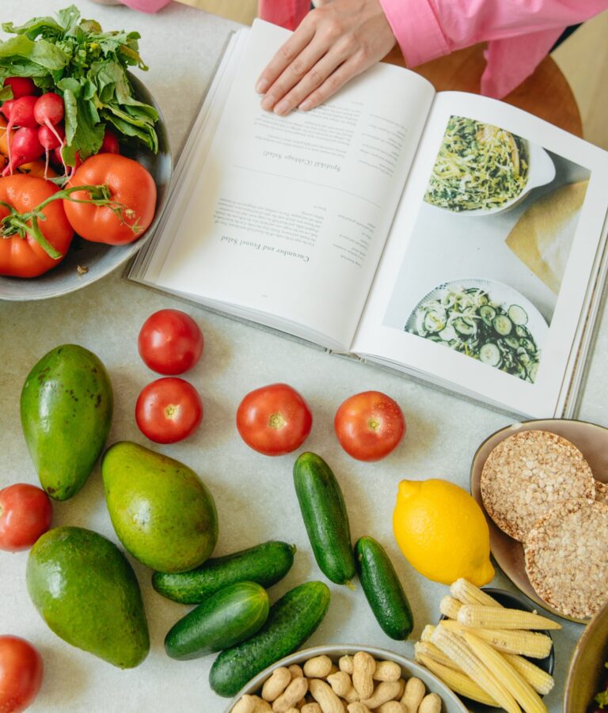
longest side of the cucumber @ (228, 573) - 5 in
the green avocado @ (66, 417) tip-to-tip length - 5 in
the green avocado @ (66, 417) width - 3 in
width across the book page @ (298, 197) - 7 in
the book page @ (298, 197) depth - 37 in
